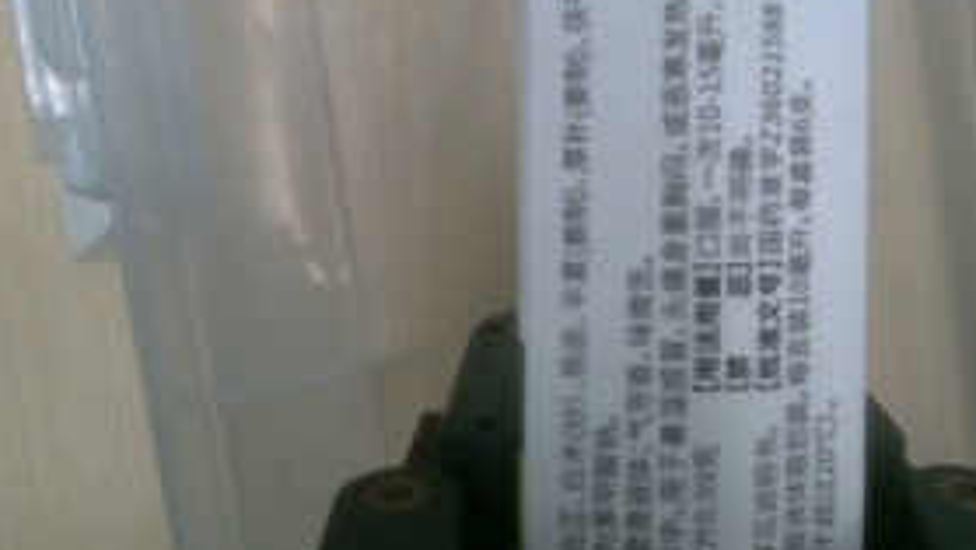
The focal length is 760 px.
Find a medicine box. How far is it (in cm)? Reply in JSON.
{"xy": [694, 250], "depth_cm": 6.6}
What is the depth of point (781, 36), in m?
0.066
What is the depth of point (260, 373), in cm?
20.5
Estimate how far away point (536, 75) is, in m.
0.065
